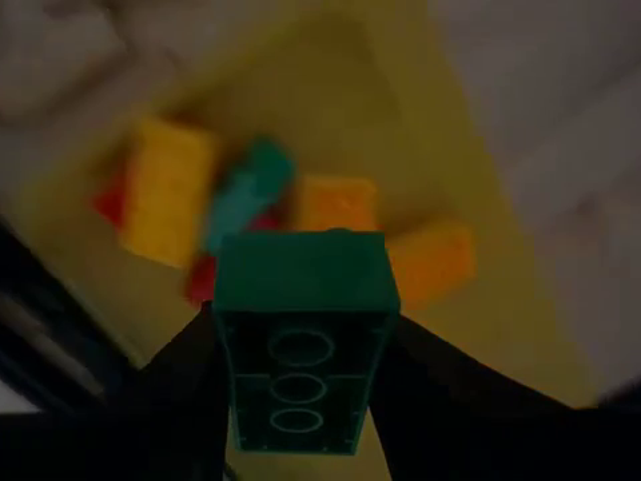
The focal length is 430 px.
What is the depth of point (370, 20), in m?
0.213
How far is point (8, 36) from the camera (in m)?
0.213
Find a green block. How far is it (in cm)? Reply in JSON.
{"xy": [305, 307], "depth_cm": 7.7}
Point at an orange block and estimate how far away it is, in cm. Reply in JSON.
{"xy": [433, 253], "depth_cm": 23.9}
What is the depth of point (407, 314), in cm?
27.8
